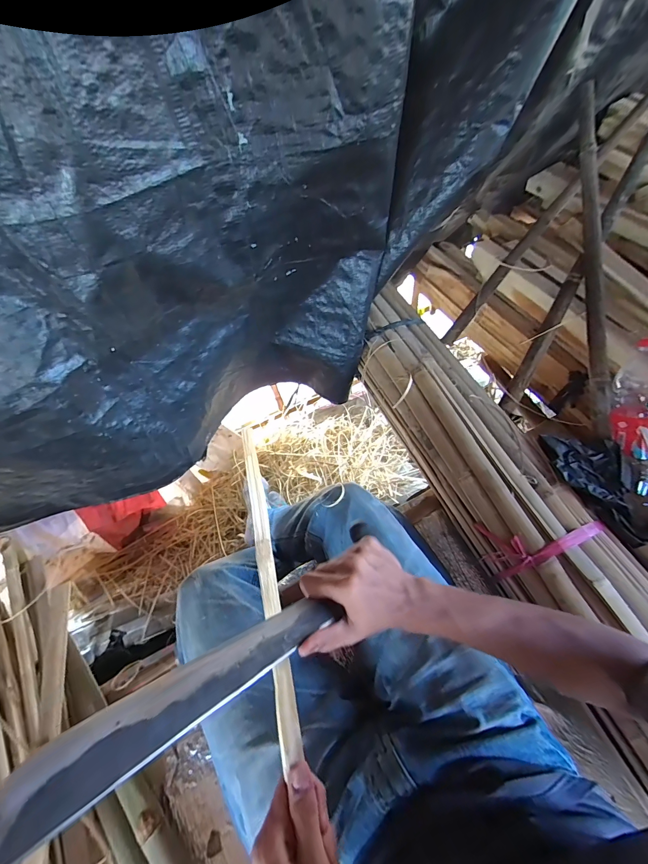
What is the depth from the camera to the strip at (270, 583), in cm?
34.2
